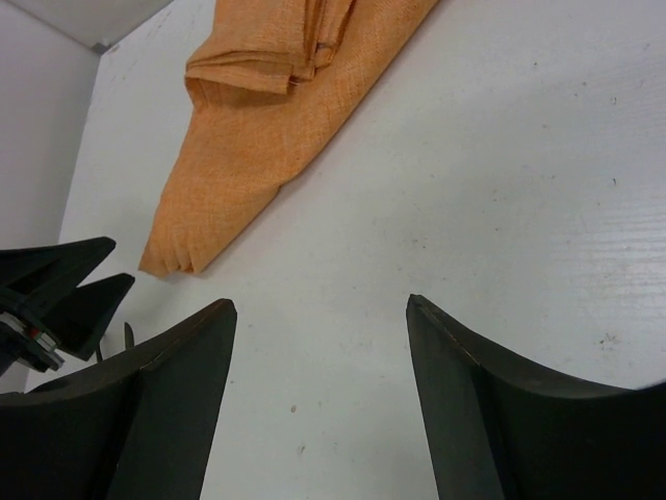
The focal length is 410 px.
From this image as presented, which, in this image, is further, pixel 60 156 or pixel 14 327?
pixel 60 156

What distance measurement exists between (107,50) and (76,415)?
2.739ft

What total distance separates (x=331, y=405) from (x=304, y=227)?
0.131m

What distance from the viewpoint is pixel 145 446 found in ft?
0.260

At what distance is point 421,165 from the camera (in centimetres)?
26.6

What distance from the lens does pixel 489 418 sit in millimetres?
71

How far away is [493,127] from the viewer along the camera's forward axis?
0.242m

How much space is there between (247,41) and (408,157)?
15.2cm

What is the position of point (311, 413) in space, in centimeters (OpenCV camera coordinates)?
(-1.6, 10.9, 28.0)

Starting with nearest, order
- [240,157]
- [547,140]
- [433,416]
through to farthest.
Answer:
[433,416]
[547,140]
[240,157]

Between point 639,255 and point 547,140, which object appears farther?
point 547,140

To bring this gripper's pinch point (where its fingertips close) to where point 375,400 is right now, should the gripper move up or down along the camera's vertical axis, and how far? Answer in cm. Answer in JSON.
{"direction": "down", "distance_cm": 7.2}

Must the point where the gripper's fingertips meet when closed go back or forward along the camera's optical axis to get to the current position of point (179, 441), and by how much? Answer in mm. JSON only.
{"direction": "back", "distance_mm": 53}

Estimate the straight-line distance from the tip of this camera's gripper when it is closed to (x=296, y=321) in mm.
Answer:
161

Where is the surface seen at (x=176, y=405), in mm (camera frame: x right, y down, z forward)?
(-37, 35, 94)

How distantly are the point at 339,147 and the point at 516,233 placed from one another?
149 millimetres

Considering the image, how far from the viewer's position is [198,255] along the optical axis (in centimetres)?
35.4

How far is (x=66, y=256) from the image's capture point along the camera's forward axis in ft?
1.024

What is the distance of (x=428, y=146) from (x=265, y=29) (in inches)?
5.81

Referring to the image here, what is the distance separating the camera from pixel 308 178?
326 millimetres

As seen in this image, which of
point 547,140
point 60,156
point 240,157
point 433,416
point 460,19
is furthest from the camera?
point 60,156

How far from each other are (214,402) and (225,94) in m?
0.337

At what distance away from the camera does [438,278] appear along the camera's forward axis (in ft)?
0.802

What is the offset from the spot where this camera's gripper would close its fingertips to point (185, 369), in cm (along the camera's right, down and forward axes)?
(-3.1, 0.9, -4.9)

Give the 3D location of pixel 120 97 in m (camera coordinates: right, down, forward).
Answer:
(-0.318, -0.230, 0.603)

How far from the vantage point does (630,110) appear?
0.200m

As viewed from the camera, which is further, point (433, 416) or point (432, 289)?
point (432, 289)
